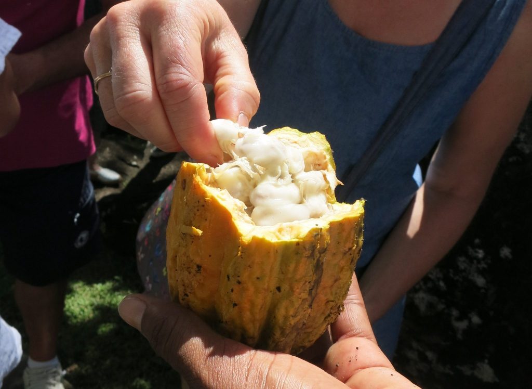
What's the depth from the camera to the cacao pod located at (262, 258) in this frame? 12.3 inches
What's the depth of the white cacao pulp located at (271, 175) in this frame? 13.5 inches
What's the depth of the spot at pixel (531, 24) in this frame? 15.9 inches
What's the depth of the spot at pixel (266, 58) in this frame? 17.4 inches
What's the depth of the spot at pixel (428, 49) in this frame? 16.3 inches
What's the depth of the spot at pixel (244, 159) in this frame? 13.5 inches
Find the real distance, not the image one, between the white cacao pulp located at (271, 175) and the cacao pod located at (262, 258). 1.9 inches
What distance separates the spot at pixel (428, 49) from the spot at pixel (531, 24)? 2.3 inches
